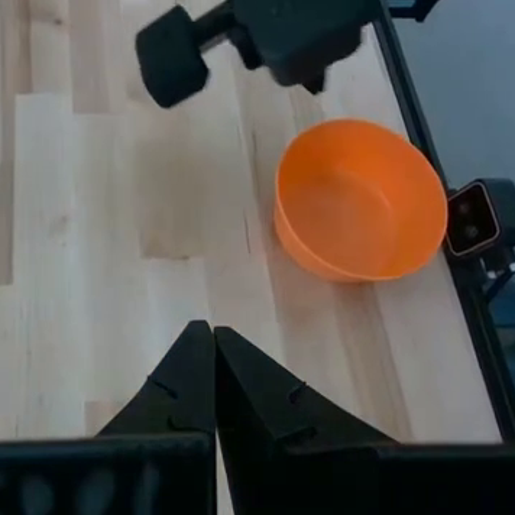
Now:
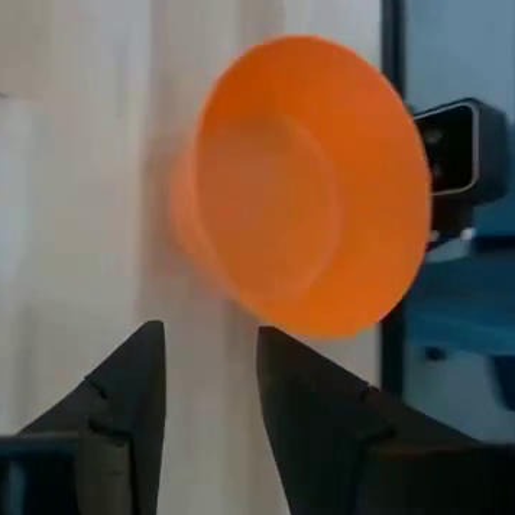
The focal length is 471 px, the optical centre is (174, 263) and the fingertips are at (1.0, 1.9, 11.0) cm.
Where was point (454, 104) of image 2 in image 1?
[471, 184]
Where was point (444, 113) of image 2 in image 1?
[466, 191]
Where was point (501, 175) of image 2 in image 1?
out of view
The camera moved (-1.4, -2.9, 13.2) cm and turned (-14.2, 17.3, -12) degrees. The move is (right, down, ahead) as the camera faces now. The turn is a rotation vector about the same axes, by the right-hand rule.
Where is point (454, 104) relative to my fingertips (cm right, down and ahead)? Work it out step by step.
In image 1: (471, 184)
Lens distortion: small
Without the rotation = (471, 184) rotated by (14.2, -17.3, 12) degrees = (330, 122)
Disparity in x = 330 - 454 = -124 px
Pixels from centre = 330 - 174 = 156 px
Depth = (focal length * move right - pixels from centre * move ahead) / disparity = (471 * (-1.4) - 156 * 13.2) / (-124) = (-659.4 - 2059.2) / (-124) = -2718.6 / (-124) = 21.9 cm
Right of the camera ≈ 13.2 cm
Down from the camera ≈ -7.5 cm
Offset = (right, down, depth) - fingertips = (13.2, -7.5, 21.9) - (1.0, 1.9, 11.0) = (12.2, -9.4, 10.9) cm
Between the fingers? no
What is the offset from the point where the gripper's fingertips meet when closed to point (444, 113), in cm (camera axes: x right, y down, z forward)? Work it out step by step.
In image 1: (466, 191)
Lens distortion: small
Without the rotation = (466, 191) rotated by (14.2, -17.3, 12) degrees = (325, 128)
Disparity in x = 325 - 444 = -119 px
Pixels from centre = 325 - 174 = 151 px
Depth = (focal length * move right - pixels from centre * move ahead) / disparity = (471 * (-1.4) - 151 * 13.2) / (-119) = (-659.4 - 1993.2) / (-119) = -2652.6 / (-119) = 22.3 cm
Right of the camera ≈ 12.9 cm
Down from the camera ≈ -7.2 cm
Offset = (right, down, depth) - fingertips = (12.9, -7.2, 22.3) - (1.0, 1.9, 11.0) = (11.9, -9.1, 11.3) cm
Between the fingers? no
